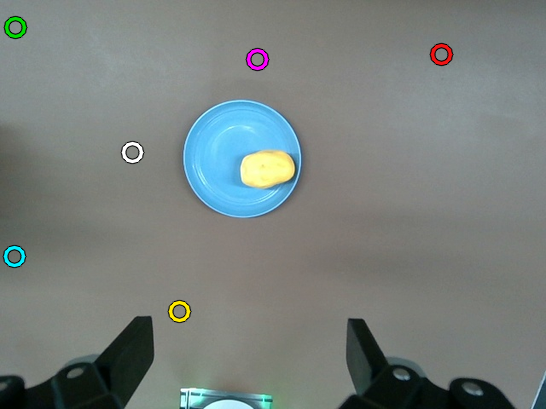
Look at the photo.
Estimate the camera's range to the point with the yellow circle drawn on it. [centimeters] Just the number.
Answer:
65.4
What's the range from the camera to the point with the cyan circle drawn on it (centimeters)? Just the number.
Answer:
62.0
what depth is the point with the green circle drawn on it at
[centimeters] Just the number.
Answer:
52.9
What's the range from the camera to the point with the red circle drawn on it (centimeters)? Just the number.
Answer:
55.1
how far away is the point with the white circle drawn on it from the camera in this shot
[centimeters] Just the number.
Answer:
57.9
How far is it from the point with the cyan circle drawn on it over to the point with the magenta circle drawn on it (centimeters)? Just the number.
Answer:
58.0
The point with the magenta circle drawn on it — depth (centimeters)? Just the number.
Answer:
54.7
